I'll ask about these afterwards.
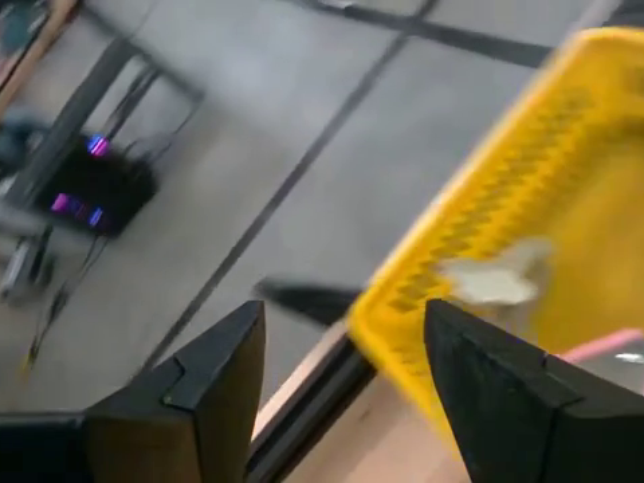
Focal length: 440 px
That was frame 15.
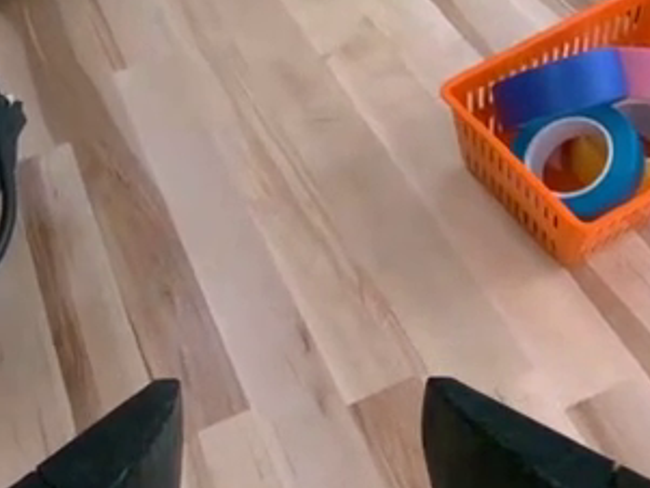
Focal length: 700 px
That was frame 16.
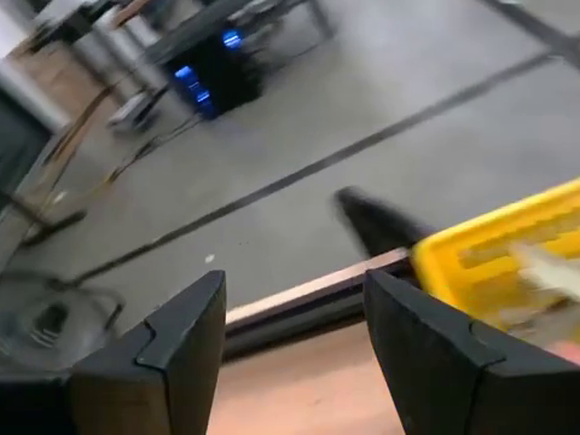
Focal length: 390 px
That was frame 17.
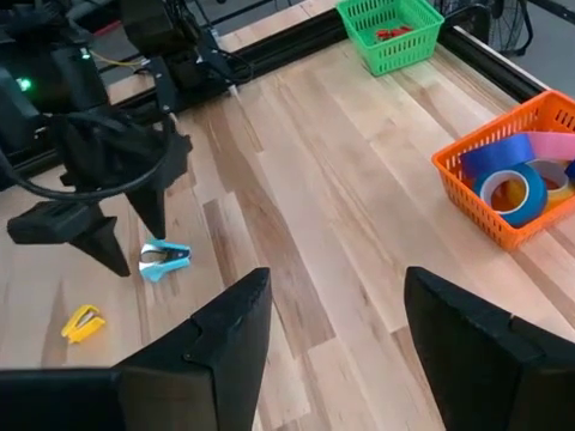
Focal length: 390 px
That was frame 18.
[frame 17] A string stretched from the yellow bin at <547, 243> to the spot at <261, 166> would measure 6.3 feet.
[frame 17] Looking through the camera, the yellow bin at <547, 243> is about 0.6 feet away.
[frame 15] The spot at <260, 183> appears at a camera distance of 6.2 feet.
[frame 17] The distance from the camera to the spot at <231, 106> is 8.7 feet.
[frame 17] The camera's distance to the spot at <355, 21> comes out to 8.5 feet.
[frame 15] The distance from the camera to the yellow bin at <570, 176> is 0.7 feet.
